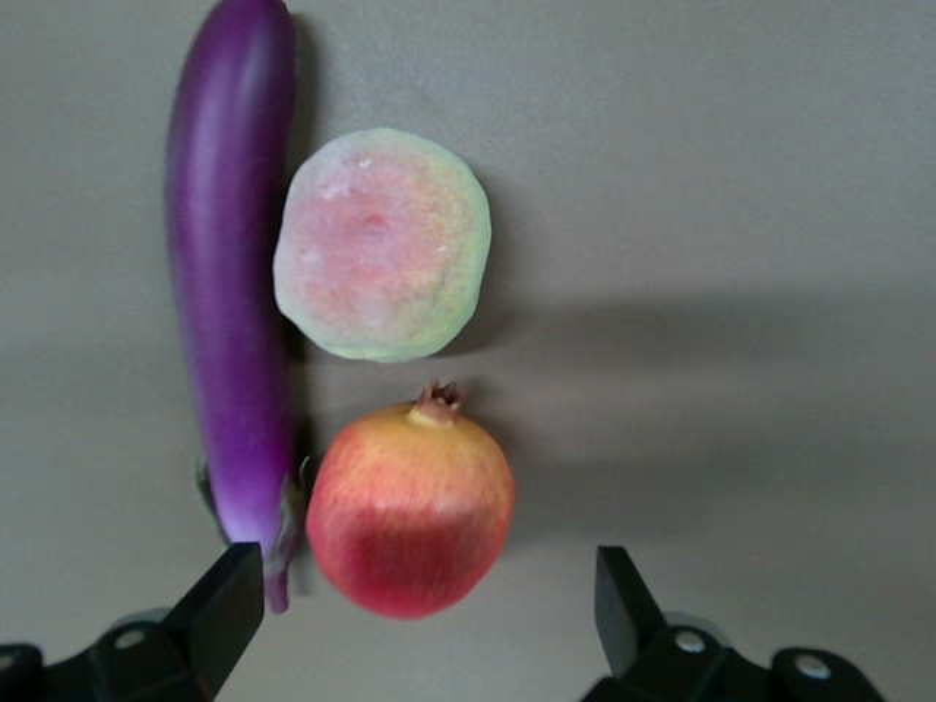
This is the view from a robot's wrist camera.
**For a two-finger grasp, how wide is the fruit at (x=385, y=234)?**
about 2.5 inches

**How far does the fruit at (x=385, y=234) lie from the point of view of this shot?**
about 6.7 inches

